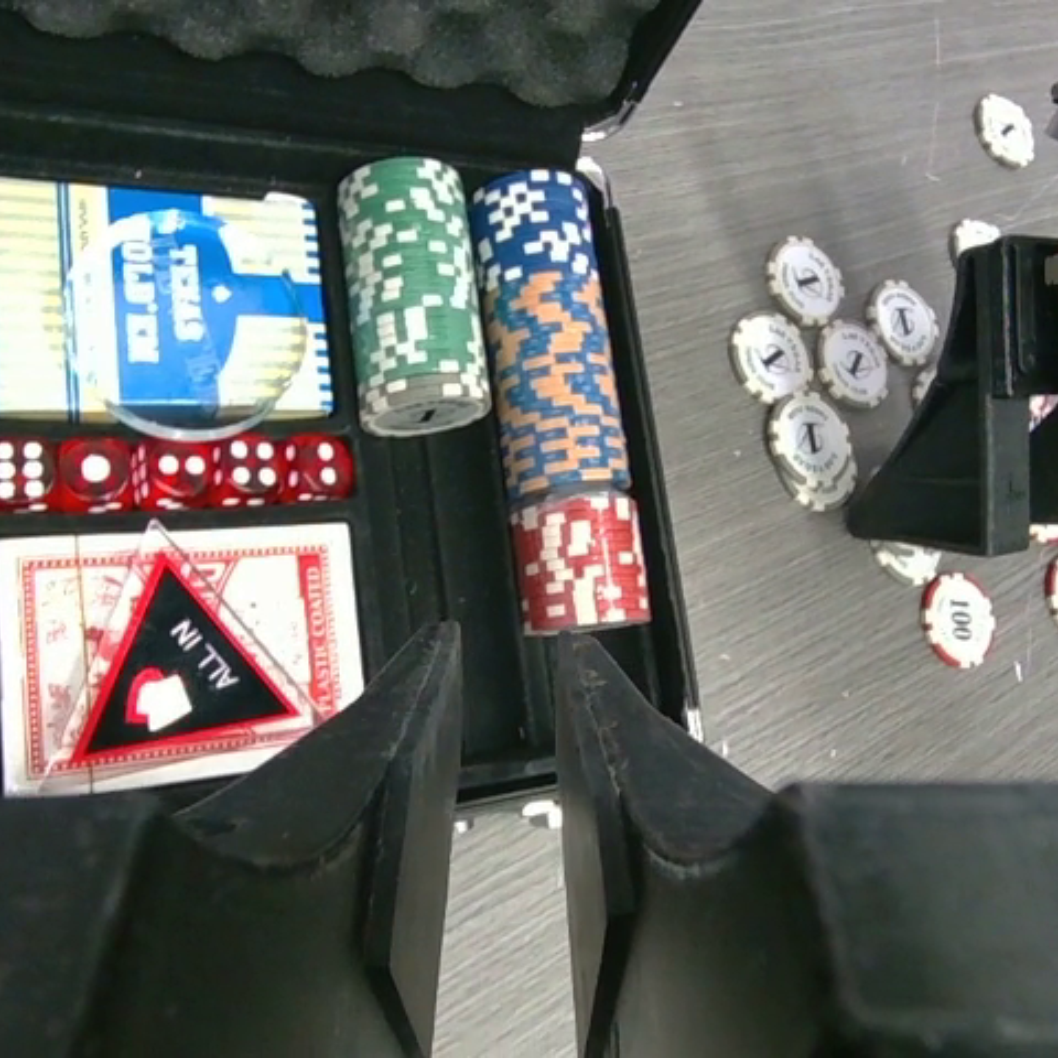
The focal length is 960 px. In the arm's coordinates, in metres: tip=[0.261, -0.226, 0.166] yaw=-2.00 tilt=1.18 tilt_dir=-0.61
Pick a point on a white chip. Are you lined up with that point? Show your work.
White chip: at (803, 274)
Spot straight below the gripper: (300, 718)
Offset right in the picture ≈ 0.197 m
Offset up in the picture ≈ 0.190 m
Picture right, in the arm's axes = (cos(yaw), sin(yaw)) = (cos(-2.00), sin(-2.00)) = (-0.416, -0.909)
Picture up, in the arm's axes = (-sin(yaw), cos(yaw)) = (0.909, -0.416)
Move = offset right × picture right + offset up × picture up = 0.197 × (-0.416, -0.909) + 0.190 × (0.909, -0.416) = (0.091, -0.258) m
New position = tip + move = (0.261, -0.226) + (0.091, -0.258) = (0.352, -0.484) m
Length of the move = √(0.091² + (-0.258)²) = 0.274 m
Lined up (within 0.02 m)? 0.274 ≥ 0.02, so no
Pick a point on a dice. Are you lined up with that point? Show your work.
Dice: at (16, 461)
Spot straight below the gripper: (300, 718)
Offset right in the picture ≈ -0.082 m
Offset up in the picture ≈ 0.058 m
Picture right, in the arm's axes = (cos(yaw), sin(yaw)) = (cos(-2.00), sin(-2.00)) = (-0.416, -0.909)
Picture up, in the arm's axes = (-sin(yaw), cos(yaw)) = (0.909, -0.416)
Move = offset right × picture right + offset up × picture up = -0.082 × (-0.416, -0.909) + 0.058 × (0.909, -0.416) = (0.087, 0.050) m
New position = tip + move = (0.261, -0.226) + (0.087, 0.050) = (0.348, -0.176) m
Length of the move = √(0.087² + 0.050²) = 0.100 m
Lined up (within 0.02 m)? 0.100 ≥ 0.02, so no
